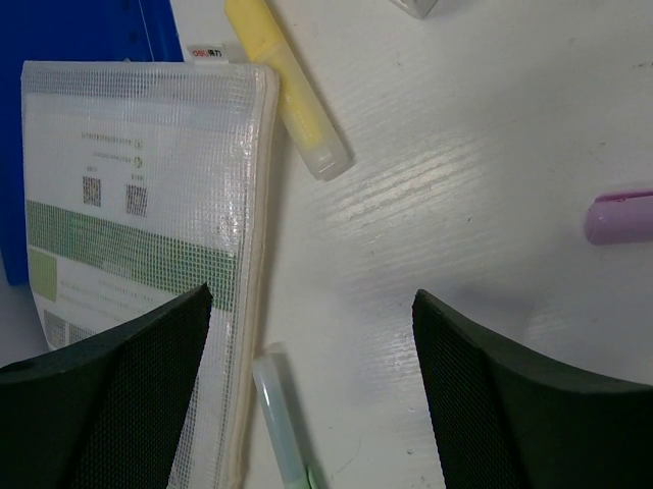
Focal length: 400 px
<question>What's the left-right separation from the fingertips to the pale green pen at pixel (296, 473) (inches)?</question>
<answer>Just about 0.4 inches left.</answer>
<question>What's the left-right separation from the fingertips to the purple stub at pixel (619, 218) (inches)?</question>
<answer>Just about 4.9 inches right.</answer>
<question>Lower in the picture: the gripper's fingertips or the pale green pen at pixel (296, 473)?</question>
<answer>In the picture, the pale green pen at pixel (296, 473) appears lower than the gripper's fingertips.</answer>
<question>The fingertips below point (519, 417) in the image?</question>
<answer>No.</answer>
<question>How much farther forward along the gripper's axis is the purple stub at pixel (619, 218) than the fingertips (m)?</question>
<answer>I'd say 0.032 meters.</answer>
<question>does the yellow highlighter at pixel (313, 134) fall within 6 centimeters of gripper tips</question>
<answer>no</answer>
